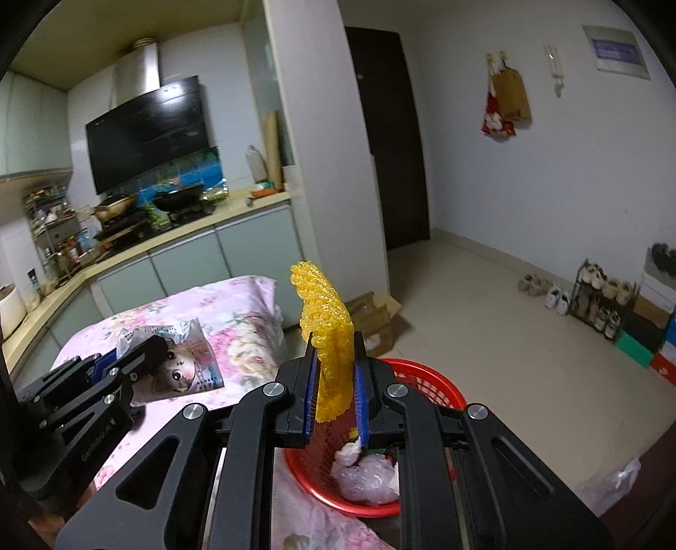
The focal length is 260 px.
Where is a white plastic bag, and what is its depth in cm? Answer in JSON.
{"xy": [367, 480], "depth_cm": 27.1}
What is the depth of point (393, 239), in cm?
227.6
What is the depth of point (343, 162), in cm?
95.8
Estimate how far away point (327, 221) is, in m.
1.029
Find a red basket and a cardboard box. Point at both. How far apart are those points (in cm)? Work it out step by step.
Red basket: pixel (311, 463), depth ≈ 25.8 cm
Cardboard box: pixel (372, 312), depth ≈ 111.2 cm
Offset in the image plane ≈ 20.2 cm
Depth offset = 111.2 − 25.8 = 85.4 cm
Total distance = √(offset in the image plane² + depth offset²) = √(20.2² + 85.4²) = 87.8 cm
